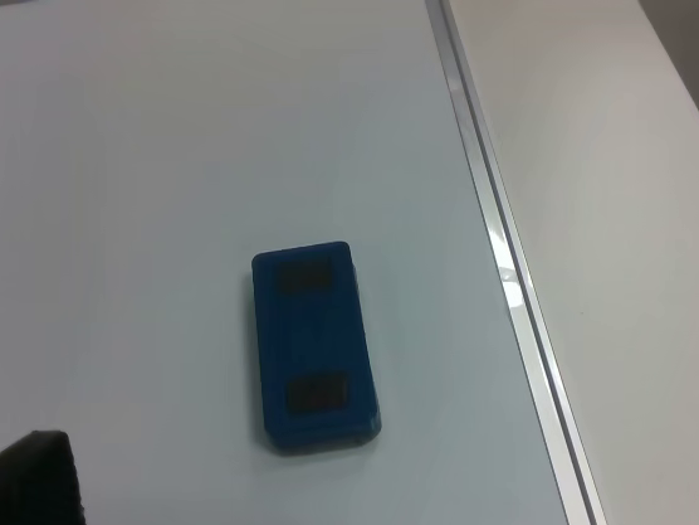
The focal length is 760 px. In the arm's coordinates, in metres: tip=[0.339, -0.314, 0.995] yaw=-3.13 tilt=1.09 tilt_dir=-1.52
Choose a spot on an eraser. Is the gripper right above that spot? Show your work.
Eraser: pixel (314, 345)
Spot straight below the gripper: below the picture
Gap right in the picture ≈ -0.045 m
Gap up in the picture ≈ 0.177 m
Picture right, in the arm's axes = (cos(yaw), sin(yaw)) = (cos(-3.13), sin(-3.13)) = (-1.000, -0.012)
Picture up, in the arm's axes = (-sin(yaw), cos(yaw)) = (0.012, -1.000)
Move = gap right × picture right + gap up × picture up = -0.045 × (-1.000, -0.012) + 0.177 × (0.012, -1.000) = (0.047, -0.176) m
Target = tip + move = (0.339, -0.314) + (0.047, -0.176) = (0.386, -0.490) m
Length of the move = √(0.047² + (-0.176)²) = 0.182 m
Lined up (within 0.02 m)? 0.182 ≥ 0.02, so no
